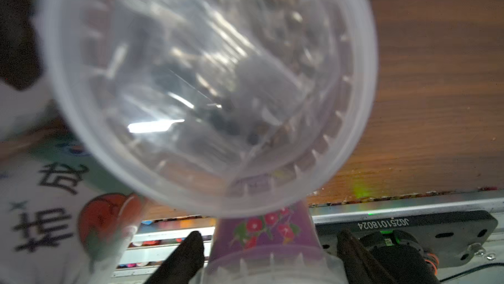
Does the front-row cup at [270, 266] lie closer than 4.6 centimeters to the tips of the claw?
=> Yes.
